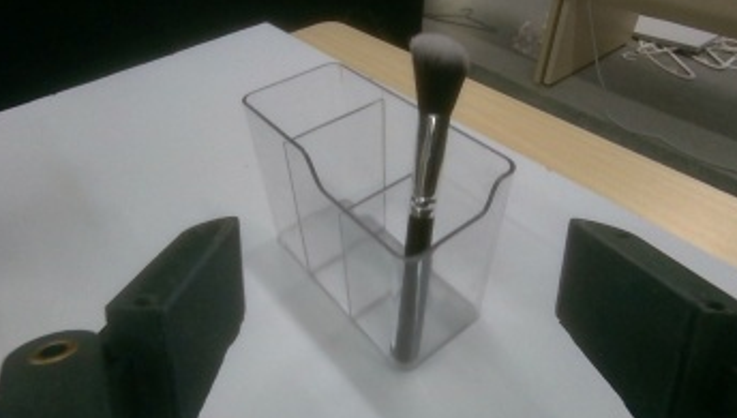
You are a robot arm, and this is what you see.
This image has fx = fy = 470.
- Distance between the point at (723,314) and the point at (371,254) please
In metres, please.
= 0.134
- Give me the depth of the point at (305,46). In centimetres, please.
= 51.8
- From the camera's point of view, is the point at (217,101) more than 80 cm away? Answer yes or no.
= no
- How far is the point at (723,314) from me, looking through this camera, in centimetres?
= 6.5
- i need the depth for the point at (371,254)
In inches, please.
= 7.5
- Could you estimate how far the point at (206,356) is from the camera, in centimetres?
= 7.7
